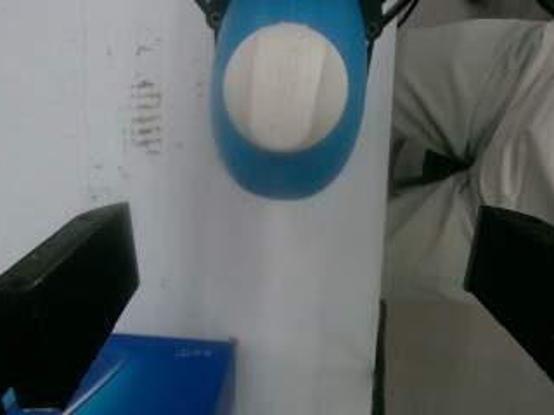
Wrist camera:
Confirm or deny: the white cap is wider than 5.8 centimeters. no
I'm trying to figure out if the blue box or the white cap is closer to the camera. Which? the white cap
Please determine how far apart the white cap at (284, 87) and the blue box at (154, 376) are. approximately 30.6 centimeters
